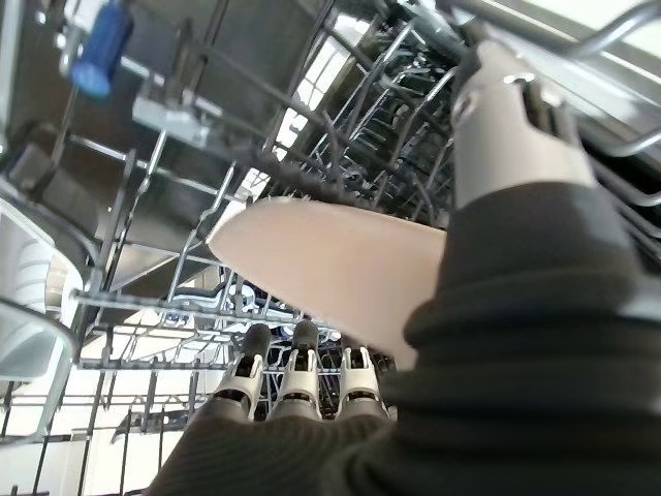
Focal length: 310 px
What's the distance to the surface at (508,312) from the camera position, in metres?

Looks like 0.050 metres.

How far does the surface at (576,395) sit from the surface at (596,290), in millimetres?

About 15 millimetres.

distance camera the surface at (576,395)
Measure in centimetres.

It's 4.5 centimetres away.

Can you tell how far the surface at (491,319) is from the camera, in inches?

Around 2.0 inches.

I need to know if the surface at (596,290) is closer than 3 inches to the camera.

yep

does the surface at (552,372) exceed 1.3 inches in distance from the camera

yep

